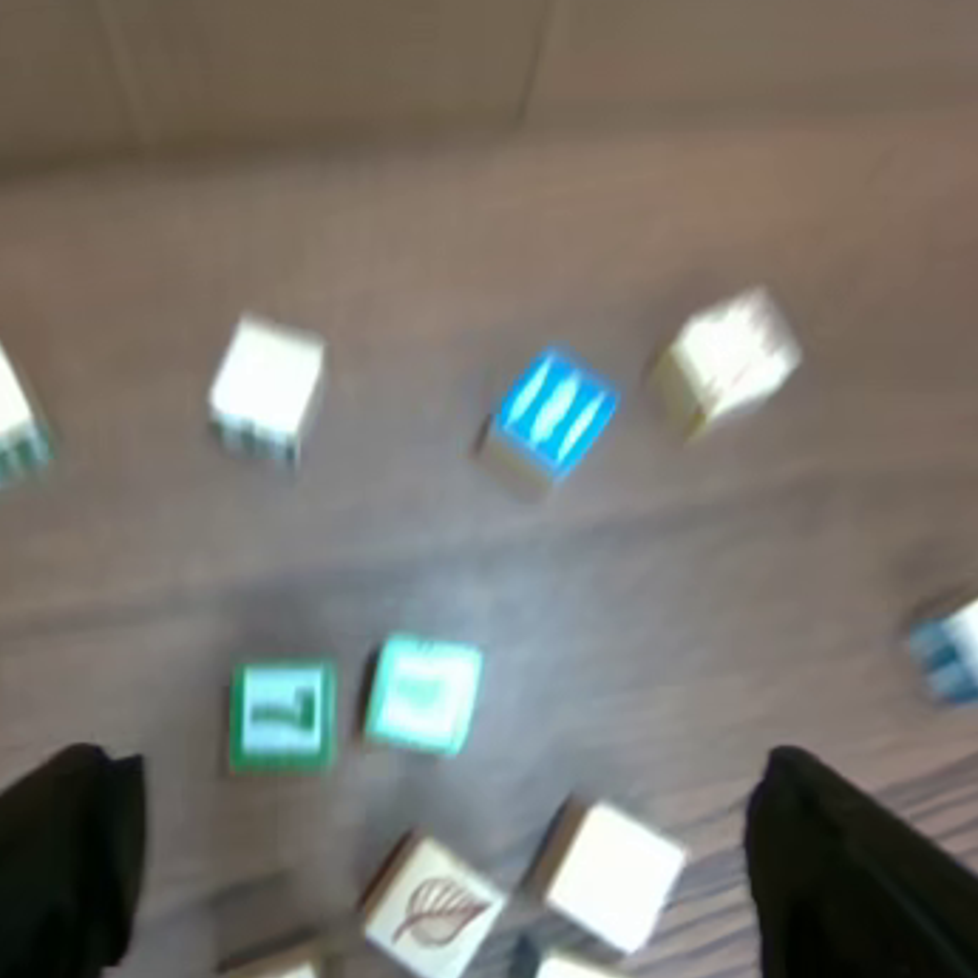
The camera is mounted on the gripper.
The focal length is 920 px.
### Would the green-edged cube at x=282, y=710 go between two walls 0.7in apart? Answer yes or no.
no

